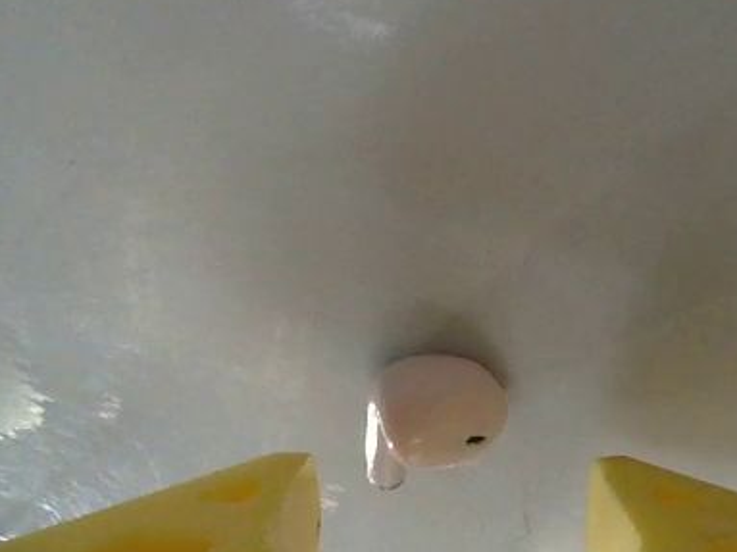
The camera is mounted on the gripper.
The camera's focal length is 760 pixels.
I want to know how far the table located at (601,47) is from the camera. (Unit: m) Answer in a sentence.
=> It's roughly 0.066 meters from the lens.
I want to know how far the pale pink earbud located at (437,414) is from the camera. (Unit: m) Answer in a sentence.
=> It's roughly 0.095 meters from the lens.
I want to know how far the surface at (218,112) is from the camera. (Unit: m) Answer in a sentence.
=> It's roughly 0.088 meters from the lens.
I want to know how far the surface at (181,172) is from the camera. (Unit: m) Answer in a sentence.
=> It's roughly 0.097 meters from the lens.
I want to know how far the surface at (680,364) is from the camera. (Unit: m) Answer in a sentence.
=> It's roughly 0.087 meters from the lens.
